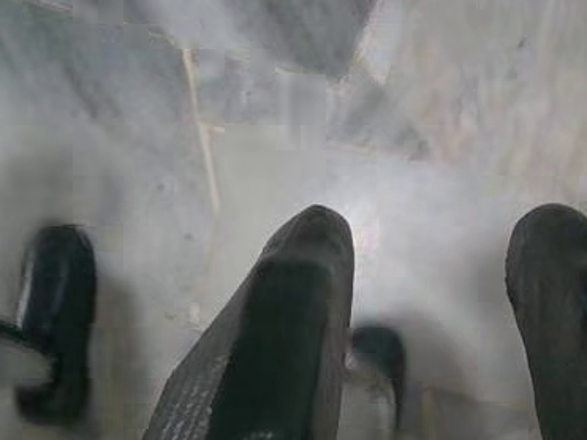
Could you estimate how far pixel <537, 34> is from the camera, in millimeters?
That's 609mm.

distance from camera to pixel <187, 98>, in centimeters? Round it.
67cm or so.

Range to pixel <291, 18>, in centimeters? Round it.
Its depth is about 65cm.

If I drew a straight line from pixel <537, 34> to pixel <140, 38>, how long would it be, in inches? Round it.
Around 16in, point to point.

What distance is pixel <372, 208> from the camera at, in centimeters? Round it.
63cm or so.

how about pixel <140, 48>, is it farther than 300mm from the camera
Yes

